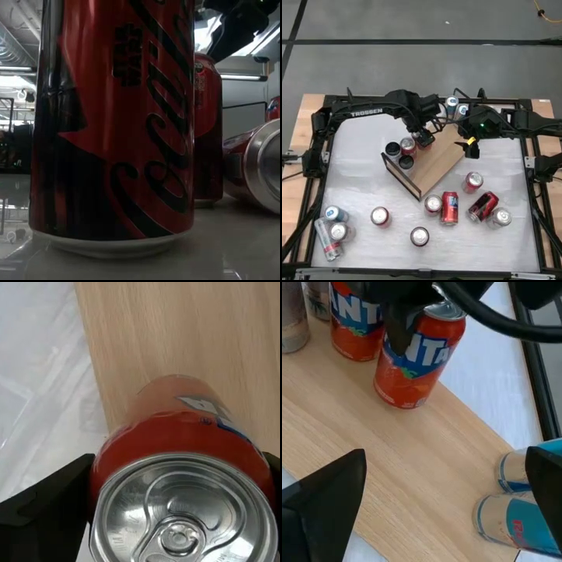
Is the orange can located at x=183, y=472 positioned less than 20 millimeters from the arm's fingertips?

No

